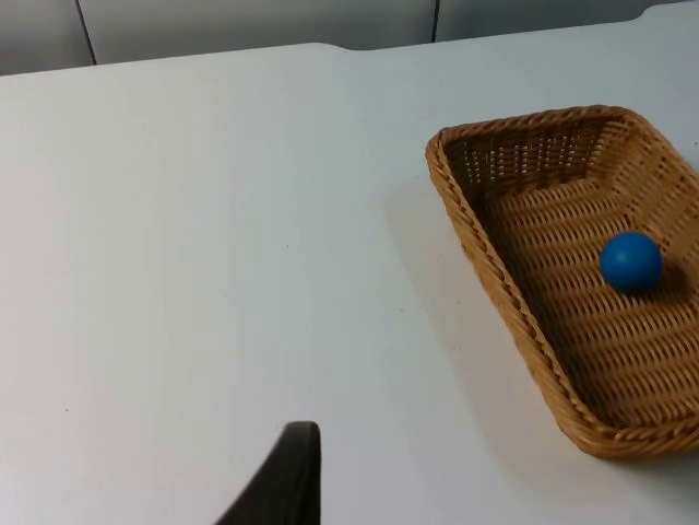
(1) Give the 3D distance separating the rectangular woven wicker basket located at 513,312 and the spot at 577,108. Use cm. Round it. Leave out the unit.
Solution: 23
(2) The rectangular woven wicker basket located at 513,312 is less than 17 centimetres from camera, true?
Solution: no
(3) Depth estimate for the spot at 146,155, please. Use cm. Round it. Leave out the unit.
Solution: 63
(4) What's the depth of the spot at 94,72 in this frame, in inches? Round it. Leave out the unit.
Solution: 28
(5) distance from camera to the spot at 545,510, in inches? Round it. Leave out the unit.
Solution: 16
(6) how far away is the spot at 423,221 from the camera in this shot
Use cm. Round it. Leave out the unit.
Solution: 57
